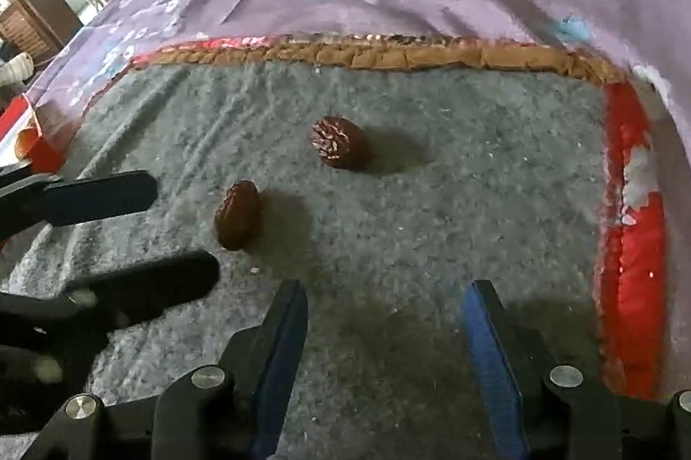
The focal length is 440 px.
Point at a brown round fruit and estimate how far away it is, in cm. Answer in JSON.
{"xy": [240, 210], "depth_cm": 17.5}
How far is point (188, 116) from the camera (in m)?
0.246
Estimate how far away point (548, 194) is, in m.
0.140
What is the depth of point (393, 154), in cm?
17.5
